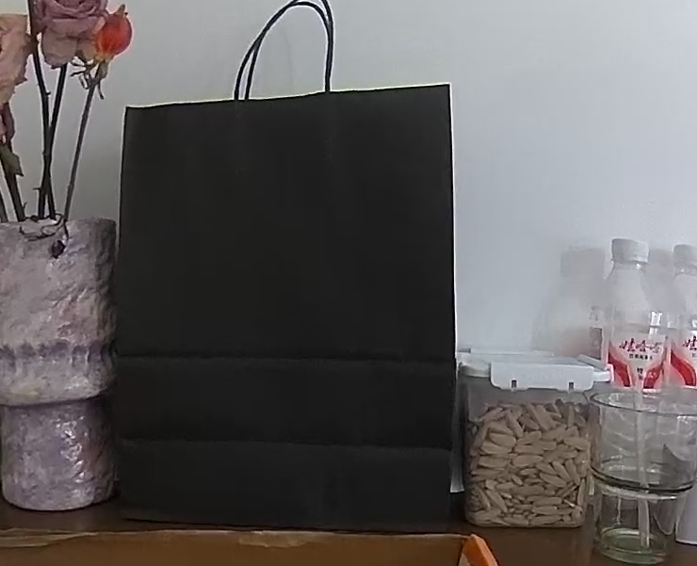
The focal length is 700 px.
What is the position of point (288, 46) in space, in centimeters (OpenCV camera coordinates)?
(-4.9, -22.3, 62.5)

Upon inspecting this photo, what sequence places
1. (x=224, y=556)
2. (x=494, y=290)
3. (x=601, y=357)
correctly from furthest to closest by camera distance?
(x=494, y=290)
(x=601, y=357)
(x=224, y=556)

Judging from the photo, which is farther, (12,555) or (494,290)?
(494,290)

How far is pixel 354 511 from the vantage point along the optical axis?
0.502 metres

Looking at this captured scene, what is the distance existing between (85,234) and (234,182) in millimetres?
128

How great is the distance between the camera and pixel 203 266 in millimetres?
524

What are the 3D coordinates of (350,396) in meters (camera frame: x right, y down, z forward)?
(0.002, 0.082, 0.506)

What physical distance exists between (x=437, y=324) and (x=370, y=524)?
15.7 centimetres

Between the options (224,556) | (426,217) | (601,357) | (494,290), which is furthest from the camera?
(494,290)

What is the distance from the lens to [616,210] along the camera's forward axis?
1.984ft

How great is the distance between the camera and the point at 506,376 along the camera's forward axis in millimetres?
492

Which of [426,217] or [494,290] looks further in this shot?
[494,290]

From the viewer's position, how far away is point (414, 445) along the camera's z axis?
499 millimetres

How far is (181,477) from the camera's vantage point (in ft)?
1.680

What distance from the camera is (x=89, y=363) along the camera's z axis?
53.7 cm

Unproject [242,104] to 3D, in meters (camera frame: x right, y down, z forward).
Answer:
(-0.079, -0.143, 0.536)

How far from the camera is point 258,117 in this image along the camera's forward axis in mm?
533

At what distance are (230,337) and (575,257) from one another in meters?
0.312

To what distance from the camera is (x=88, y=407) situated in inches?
21.56

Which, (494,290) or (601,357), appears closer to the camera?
(601,357)

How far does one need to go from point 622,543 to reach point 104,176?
54.2 cm

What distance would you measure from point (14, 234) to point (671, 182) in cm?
56.4

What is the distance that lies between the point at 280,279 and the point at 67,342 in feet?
0.580
